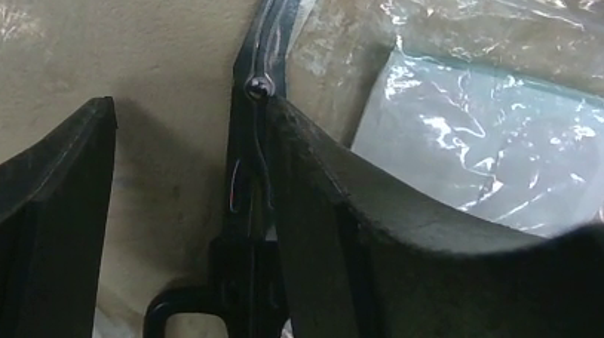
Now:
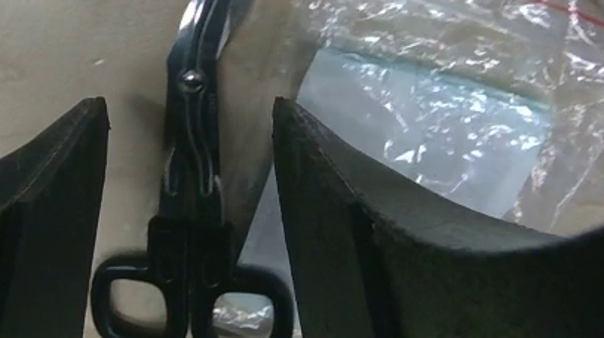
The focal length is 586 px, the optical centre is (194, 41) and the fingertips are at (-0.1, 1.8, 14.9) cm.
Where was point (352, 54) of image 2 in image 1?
[427, 56]
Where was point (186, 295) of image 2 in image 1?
[252, 322]
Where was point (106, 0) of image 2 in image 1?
[165, 4]
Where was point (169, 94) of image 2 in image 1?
[234, 102]
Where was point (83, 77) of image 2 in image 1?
[139, 87]
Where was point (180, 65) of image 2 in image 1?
[247, 72]
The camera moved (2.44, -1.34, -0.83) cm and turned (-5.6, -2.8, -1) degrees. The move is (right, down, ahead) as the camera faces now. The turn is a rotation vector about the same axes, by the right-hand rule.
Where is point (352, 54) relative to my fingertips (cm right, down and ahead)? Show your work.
Match in image 1: (427, 56)
Lens distortion: small
Corrected for the turn = (427, 56) rotated by (5.6, 2.8, 1) degrees = (462, 3)
Shift in x = 462 − 352 = 110 px
Pixels from centre = 462 − 194 = 268 px
Depth = (focal length × move right − pixels from centre × move ahead) ÷ shift = (586 × 2.44 − 268 × (-0.83)) ÷ 110 = (1429.84 − (-222.44)) ÷ 110 = 1652.28 ÷ 110 = 15.0 cm
Right of the camera = (x − centre x) × depth ÷ focal length = (352 − 194) × 15.0 ÷ 586 = 4.0 cm
Down from the camera = (y − centre y) × depth ÷ focal length = (54 − 41) × 15.0 ÷ 586 = 0.3 cm
From the fingertips = (right, down, depth) − fingertips = (4.0, 0.3, 15.0) − (-0.1, 1.8, 14.9) = (4.1, -1.5, 0.1) cm
Between the fingers? maybe
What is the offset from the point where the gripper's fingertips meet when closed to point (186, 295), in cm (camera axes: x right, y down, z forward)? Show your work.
Match in image 1: (252, 322)
Lens distortion: small
Corrected for the turn = (252, 322) rotated by (5.6, 2.8, 1) degrees = (274, 257)
Shift in x = 274 − 186 = 88 px
Pixels from centre = 274 − 194 = 80 px
Depth = (focal length × move right − pixels from centre × move ahead) ÷ shift = (586 × 2.44 − 80 × (-0.83)) ÷ 88 = (1429.84 − (-66.4)) ÷ 88 = 1496.24 ÷ 88 = 17.0 cm
Right of the camera = (x − centre x) × depth ÷ focal length = (186 − 194) × 17.0 ÷ 586 = -0.2 cm
Down from the camera = (y − centre y) × depth ÷ focal length = (295 − 41) × 17.0 ÷ 586 = 7.4 cm
From the fingertips = (right, down, depth) − fingertips = (-0.2, 7.4, 17.0) − (-0.1, 1.8, 14.9) = (-0.1, 5.6, 2.1) cm
Between the fingers? no
